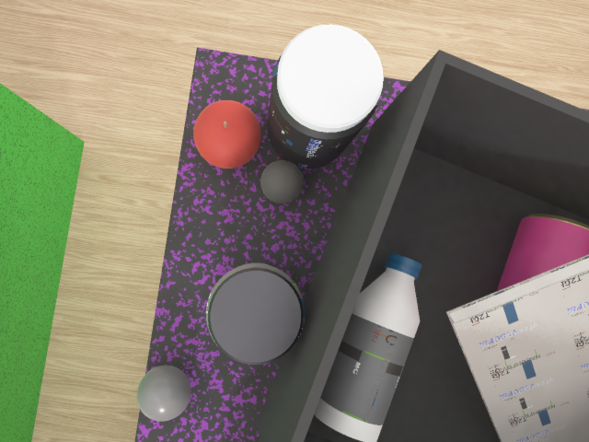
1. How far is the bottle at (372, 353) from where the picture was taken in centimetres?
39.4 cm
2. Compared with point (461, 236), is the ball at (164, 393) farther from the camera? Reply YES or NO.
NO
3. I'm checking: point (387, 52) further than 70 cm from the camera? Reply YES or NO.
YES
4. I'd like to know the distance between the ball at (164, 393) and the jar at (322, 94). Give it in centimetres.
26.9 cm
